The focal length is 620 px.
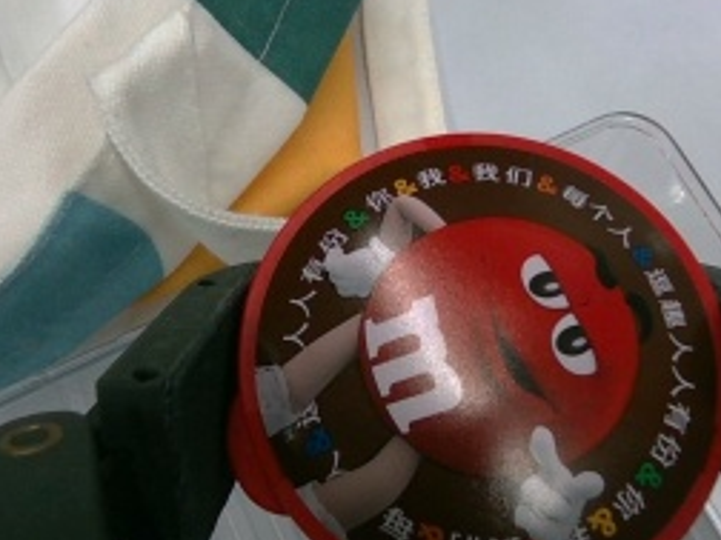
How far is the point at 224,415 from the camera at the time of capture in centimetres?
8.4

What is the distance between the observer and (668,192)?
19.9 cm

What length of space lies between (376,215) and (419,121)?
12.7 cm

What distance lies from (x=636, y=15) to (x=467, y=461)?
203mm

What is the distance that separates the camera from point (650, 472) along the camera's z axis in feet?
0.26

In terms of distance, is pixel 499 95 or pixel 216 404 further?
pixel 499 95

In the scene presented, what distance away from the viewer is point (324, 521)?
79mm

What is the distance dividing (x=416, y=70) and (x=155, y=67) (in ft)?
0.36

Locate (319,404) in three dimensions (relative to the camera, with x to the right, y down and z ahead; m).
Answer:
(-0.005, 0.018, 0.083)

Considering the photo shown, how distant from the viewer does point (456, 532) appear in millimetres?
77

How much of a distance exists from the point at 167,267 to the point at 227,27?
5.8 cm

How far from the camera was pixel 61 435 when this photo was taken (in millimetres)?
67

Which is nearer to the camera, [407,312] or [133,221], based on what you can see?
[407,312]

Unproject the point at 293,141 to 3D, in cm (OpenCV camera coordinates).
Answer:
(-1.8, -3.5, 17.3)

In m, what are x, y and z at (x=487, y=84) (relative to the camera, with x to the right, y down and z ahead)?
(0.045, -0.065, 0.213)

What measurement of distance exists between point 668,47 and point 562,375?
185 mm

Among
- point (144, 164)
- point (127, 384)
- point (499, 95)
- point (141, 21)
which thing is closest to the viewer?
point (127, 384)

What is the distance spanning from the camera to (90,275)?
0.14 meters

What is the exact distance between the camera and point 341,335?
0.08 m

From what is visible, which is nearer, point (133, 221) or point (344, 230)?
point (344, 230)

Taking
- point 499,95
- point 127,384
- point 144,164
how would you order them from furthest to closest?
point 499,95 > point 144,164 > point 127,384

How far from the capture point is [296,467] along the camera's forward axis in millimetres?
81
